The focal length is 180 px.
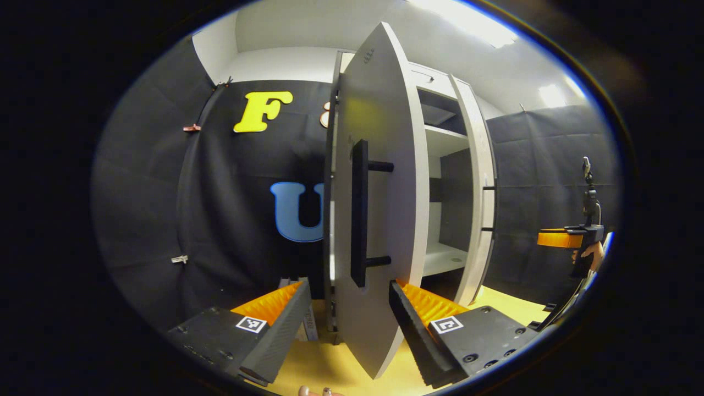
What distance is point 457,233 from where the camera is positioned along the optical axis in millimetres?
604

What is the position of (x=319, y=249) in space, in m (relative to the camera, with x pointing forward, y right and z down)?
(0.866, -0.166, 0.283)

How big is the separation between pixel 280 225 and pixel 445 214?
2.521ft

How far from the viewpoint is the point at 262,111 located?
2.440 feet

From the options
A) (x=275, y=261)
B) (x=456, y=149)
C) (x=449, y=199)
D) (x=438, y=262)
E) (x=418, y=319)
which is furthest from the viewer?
(x=275, y=261)

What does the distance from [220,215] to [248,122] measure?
1.792ft

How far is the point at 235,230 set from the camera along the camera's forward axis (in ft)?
2.26

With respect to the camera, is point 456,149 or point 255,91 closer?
point 456,149

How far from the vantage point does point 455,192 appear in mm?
632

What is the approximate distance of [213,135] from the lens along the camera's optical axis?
2.010 feet

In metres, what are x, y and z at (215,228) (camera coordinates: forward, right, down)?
(0.636, -0.638, 0.146)

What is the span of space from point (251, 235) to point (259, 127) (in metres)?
0.61

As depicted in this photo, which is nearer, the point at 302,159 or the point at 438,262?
the point at 438,262

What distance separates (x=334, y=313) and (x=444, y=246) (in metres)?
0.54

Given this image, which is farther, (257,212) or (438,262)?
(257,212)

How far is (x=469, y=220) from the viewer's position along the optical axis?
21.26 inches

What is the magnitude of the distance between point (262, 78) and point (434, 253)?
4.535ft

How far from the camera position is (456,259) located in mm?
485

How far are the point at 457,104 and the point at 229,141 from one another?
3.337ft

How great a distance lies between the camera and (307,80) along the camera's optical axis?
0.84m

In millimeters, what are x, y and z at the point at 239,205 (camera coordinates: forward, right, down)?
(704, -526, 23)

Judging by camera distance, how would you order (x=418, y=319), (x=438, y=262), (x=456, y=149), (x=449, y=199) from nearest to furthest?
1. (x=418, y=319)
2. (x=438, y=262)
3. (x=456, y=149)
4. (x=449, y=199)

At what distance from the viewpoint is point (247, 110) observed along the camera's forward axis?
0.70 metres
